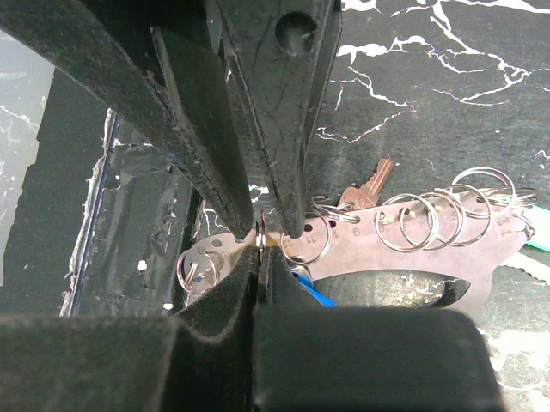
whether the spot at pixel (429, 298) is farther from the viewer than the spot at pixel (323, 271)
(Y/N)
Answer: Y
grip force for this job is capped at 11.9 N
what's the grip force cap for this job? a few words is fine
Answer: 11.9 N
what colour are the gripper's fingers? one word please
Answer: black
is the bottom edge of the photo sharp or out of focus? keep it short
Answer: out of focus, quite blurry
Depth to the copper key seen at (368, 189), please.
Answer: 0.202 metres or so.
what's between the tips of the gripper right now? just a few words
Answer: a small metal ring
